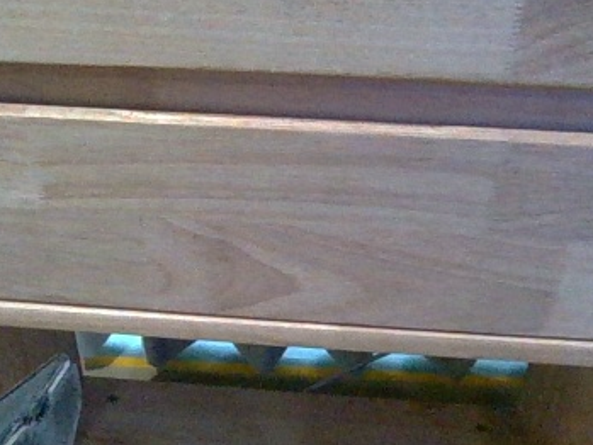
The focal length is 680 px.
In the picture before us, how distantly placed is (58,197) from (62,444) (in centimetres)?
30.3

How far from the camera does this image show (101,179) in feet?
1.208

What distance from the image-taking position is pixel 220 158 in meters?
0.357

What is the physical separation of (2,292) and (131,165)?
132 mm

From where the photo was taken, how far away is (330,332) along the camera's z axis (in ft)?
1.353

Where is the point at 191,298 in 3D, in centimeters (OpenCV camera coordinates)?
(-6.4, 4.6, 40.8)

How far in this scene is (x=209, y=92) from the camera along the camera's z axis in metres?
0.347

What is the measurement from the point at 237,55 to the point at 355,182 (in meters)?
0.090

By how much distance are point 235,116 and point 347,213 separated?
0.260 feet

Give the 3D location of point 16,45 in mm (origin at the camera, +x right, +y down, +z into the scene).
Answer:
(-138, -87, 334)

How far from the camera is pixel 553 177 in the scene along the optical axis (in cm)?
35.0

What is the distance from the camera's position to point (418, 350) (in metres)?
0.416

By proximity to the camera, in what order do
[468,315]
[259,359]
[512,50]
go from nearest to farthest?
[512,50] < [468,315] < [259,359]

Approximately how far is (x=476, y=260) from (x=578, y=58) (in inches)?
4.70

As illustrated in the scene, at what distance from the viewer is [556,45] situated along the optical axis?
0.316m

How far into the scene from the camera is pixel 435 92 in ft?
1.110

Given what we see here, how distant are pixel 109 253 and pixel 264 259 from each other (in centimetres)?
9.1

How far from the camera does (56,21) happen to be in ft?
1.069

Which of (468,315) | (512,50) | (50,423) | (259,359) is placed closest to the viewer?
(50,423)

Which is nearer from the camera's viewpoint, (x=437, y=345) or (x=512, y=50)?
(x=512, y=50)

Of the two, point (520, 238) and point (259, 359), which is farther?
point (259, 359)

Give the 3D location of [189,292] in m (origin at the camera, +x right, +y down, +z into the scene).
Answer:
(-0.064, 0.043, 0.406)

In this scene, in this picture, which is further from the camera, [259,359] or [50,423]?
[259,359]
